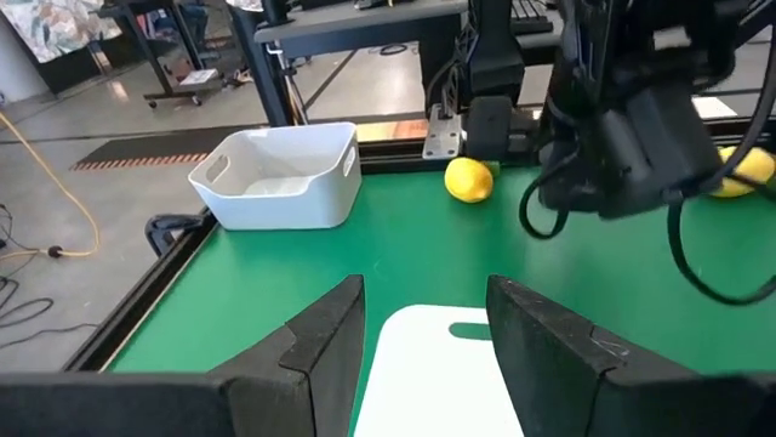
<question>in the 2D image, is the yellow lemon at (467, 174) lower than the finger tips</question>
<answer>No.</answer>
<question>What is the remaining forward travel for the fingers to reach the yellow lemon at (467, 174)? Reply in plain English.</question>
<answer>Only counting the approach direction, the yellow lemon at (467, 174) is forward of the fingertip plane by 35.1 centimetres.</answer>
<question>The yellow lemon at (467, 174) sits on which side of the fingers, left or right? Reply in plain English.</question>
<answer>Relative to my fingers, the yellow lemon at (467, 174) is on my right.</answer>
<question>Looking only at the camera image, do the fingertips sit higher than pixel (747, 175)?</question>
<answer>No.</answer>
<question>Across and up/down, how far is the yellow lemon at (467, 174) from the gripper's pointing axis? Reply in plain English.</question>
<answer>Aligning the claw with the yellow lemon at (467, 174) in the gripper frame takes 7.6 centimetres to the right and 4.8 centimetres down.</answer>
